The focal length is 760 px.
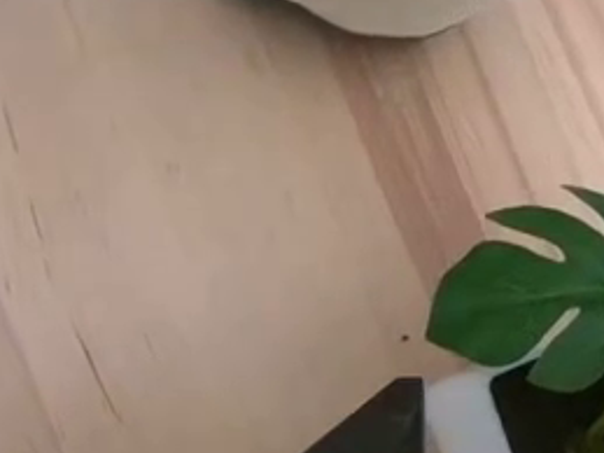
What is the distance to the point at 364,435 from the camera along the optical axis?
83 millimetres

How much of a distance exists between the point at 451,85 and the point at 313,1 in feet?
0.190

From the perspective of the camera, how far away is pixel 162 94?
0.235 metres

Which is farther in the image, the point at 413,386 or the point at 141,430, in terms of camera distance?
the point at 141,430

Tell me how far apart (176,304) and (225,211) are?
30 millimetres

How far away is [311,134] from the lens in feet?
0.792

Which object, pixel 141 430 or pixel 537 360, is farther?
pixel 141 430

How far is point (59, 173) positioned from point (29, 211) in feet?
0.042

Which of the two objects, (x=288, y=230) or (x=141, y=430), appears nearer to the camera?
(x=141, y=430)

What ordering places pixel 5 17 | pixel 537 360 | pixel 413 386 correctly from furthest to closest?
pixel 5 17 > pixel 537 360 > pixel 413 386

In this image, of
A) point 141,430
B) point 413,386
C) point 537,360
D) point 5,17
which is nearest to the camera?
point 413,386

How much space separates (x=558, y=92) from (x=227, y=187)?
4.84 inches

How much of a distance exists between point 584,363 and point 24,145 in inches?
6.42

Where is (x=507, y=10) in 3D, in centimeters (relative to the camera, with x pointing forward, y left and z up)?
(26.8, -7.4, 7.7)

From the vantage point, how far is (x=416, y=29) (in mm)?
235

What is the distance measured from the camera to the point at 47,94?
229 mm

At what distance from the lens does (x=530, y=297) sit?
0.438ft

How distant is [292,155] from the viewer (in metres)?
0.239

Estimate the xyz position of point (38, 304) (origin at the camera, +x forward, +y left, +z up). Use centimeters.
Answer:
(21.5, 6.7, -2.1)

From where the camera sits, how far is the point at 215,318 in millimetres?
222

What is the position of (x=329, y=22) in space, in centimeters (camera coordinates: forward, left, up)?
(23.6, -1.0, 6.1)

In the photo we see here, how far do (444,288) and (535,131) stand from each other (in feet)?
0.451

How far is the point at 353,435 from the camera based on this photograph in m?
0.084
